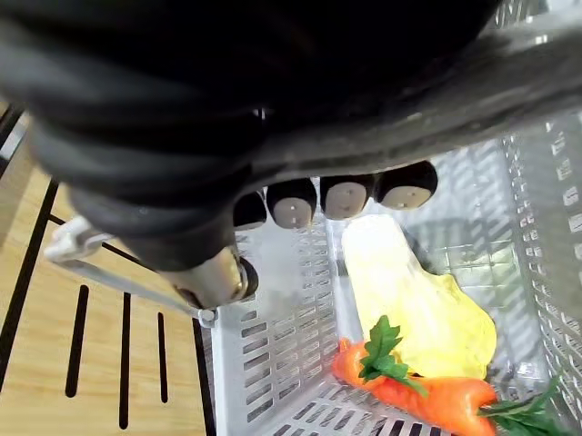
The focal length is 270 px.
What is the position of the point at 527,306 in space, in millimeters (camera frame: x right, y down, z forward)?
(225, 72, 251)

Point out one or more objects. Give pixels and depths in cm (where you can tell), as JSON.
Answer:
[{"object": "yellow leafy vegetable", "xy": [418, 300]}, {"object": "pale plastic basket", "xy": [274, 364], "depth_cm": 26.7}]

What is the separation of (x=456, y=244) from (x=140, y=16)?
0.332m

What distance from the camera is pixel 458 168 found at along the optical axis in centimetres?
30.0

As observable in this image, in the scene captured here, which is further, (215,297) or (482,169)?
(482,169)

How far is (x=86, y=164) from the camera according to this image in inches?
1.95

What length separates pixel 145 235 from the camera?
62 mm

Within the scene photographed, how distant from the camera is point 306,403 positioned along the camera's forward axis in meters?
0.276

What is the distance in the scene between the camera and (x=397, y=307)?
29.0 cm

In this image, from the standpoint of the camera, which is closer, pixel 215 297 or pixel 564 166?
pixel 215 297

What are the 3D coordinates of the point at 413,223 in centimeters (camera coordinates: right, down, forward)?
(15.0, -0.6, 31.9)

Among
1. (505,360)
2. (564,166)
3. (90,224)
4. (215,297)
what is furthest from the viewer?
(505,360)

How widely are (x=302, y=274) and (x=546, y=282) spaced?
8.27 inches

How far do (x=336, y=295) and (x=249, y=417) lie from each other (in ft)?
0.577

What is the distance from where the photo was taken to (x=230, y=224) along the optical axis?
0.075 m

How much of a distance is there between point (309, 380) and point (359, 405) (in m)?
0.058

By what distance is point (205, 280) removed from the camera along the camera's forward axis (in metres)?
0.086

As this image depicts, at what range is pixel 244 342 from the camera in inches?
9.67
